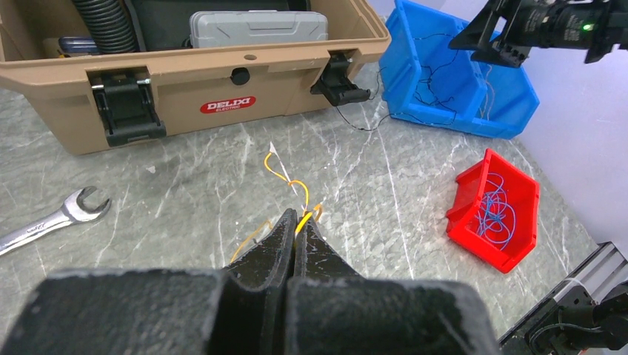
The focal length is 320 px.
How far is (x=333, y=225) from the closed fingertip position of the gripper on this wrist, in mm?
346

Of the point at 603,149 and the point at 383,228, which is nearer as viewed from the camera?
the point at 383,228

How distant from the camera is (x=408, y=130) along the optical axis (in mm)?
642

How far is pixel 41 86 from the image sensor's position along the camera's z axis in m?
0.262

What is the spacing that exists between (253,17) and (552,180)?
2.530ft

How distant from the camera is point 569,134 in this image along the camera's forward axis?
0.709 metres

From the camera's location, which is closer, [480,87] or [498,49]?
[498,49]

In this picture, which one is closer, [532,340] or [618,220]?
[532,340]

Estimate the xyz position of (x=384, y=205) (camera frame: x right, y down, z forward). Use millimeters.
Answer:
(120, 44, 538)

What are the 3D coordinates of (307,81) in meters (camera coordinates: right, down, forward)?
(-0.008, -0.137, 0.448)

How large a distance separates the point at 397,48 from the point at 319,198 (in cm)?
33.5

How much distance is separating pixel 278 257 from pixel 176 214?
371mm

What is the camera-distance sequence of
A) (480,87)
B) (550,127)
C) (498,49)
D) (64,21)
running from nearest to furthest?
(64,21) → (498,49) → (480,87) → (550,127)

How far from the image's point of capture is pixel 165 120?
1.352 ft

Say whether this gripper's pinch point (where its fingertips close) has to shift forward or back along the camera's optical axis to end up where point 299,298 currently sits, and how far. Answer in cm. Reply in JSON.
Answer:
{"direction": "back", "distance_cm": 11.5}

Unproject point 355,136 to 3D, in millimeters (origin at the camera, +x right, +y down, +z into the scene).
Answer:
(76, -79, 585)

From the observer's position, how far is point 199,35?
390 mm

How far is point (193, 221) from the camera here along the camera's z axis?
0.421m

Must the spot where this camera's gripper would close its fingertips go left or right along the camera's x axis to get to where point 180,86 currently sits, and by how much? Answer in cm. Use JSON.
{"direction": "left", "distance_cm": 14.5}

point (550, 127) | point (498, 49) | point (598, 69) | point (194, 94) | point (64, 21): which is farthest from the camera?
point (550, 127)

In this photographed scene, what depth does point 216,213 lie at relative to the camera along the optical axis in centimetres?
43.7

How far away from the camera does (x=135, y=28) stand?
406 millimetres

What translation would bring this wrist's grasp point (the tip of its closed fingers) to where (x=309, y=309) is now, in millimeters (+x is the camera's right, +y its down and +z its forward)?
(6, -4, -117)

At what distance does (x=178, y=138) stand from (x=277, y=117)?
0.164 m

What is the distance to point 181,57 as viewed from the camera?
317mm

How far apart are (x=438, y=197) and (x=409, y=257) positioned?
0.470 feet

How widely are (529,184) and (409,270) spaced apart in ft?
0.955
